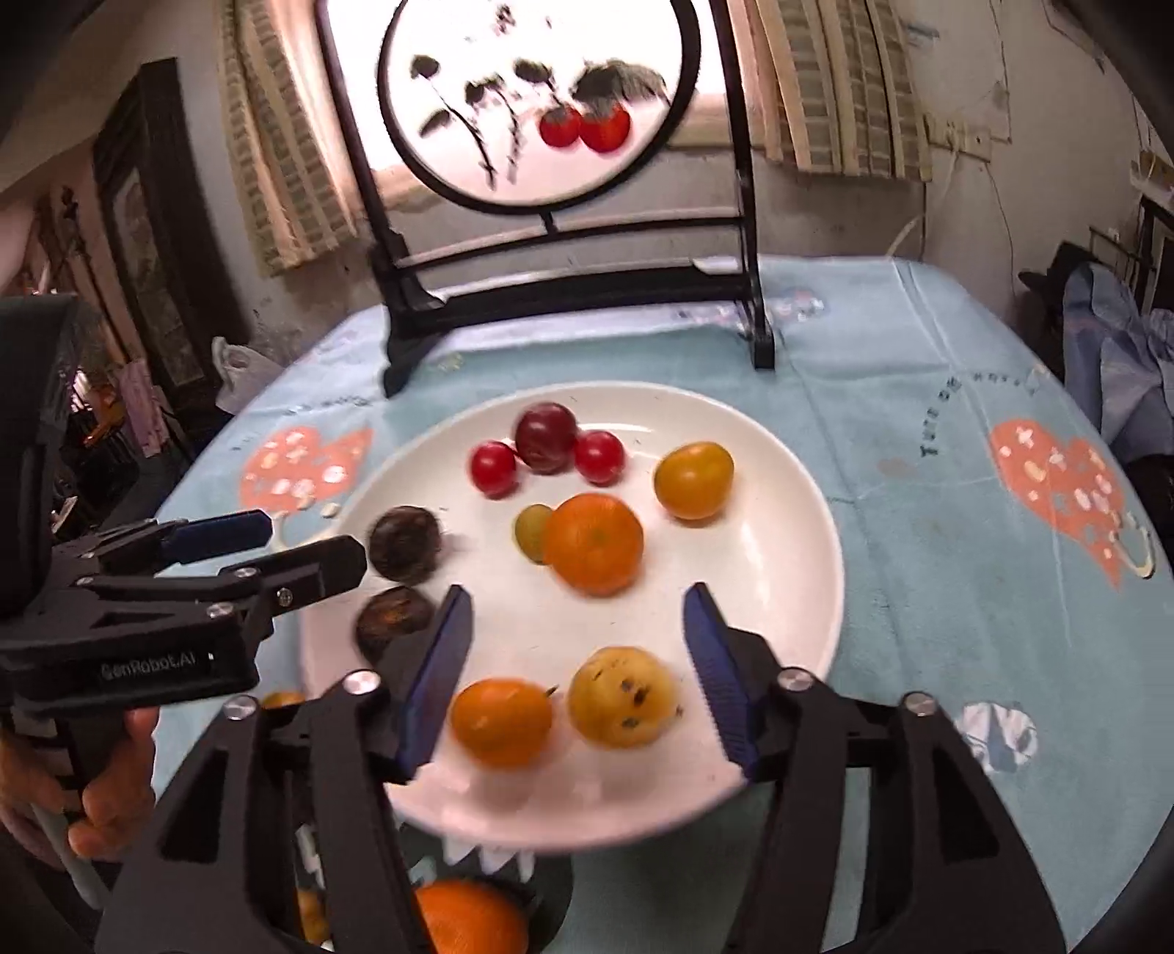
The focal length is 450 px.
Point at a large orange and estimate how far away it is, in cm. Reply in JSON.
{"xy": [593, 534], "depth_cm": 19.6}
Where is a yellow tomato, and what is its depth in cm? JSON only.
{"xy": [695, 478], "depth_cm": 20.8}
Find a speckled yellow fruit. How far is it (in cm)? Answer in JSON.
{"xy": [621, 700], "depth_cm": 13.4}
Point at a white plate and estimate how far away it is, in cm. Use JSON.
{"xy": [772, 568], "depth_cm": 19.0}
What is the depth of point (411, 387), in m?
0.398
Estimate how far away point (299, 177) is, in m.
0.767
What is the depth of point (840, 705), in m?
0.064
